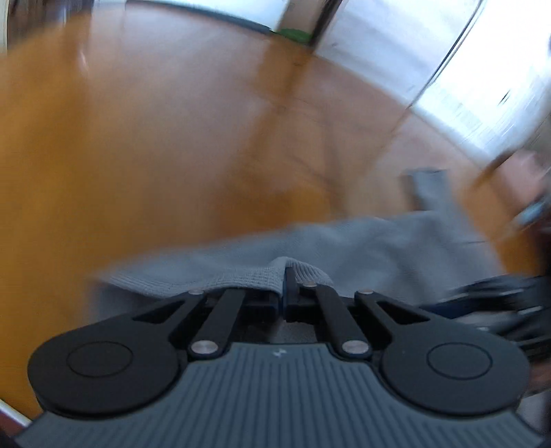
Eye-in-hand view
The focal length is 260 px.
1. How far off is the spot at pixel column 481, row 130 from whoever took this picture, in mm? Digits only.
875
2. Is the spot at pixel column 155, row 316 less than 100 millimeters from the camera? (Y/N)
Y
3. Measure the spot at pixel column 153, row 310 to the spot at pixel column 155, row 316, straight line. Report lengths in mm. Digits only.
2
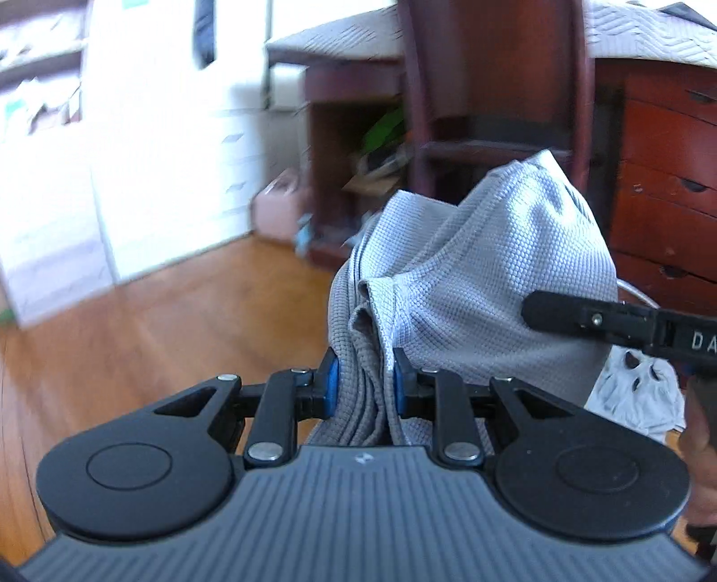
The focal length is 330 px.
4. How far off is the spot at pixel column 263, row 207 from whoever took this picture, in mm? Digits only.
1309
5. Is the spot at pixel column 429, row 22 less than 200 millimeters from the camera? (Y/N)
N
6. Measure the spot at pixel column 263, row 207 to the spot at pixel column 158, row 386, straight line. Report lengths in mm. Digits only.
900
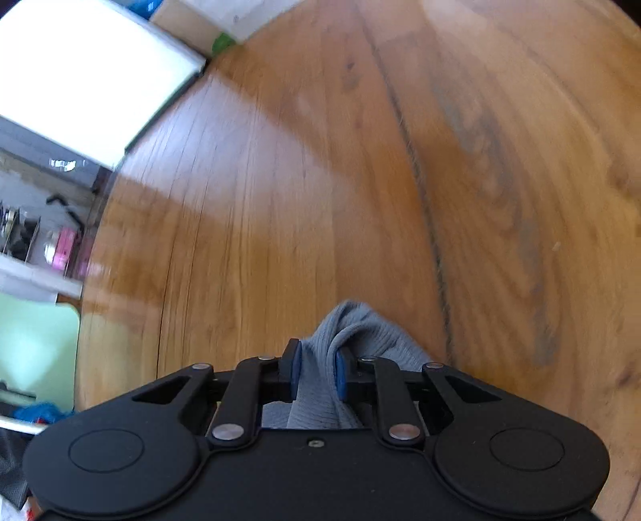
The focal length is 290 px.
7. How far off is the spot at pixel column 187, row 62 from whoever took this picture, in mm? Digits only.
688
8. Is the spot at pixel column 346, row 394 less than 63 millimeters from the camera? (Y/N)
N
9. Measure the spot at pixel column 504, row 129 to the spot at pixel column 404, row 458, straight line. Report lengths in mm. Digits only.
196
